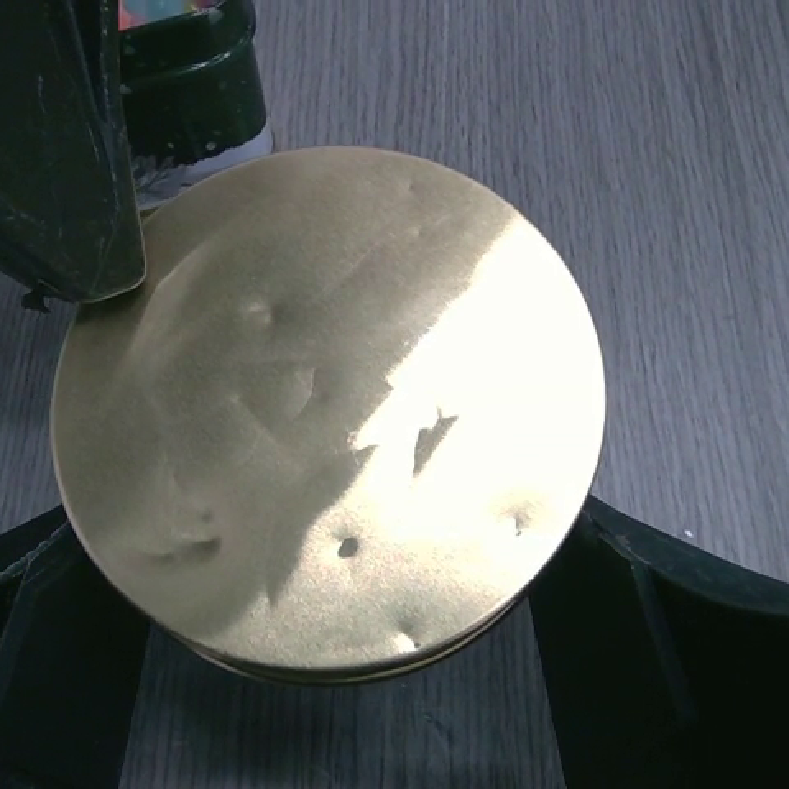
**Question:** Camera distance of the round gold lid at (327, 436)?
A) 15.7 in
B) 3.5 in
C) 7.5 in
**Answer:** B

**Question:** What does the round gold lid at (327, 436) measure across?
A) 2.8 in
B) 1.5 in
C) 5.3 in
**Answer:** A

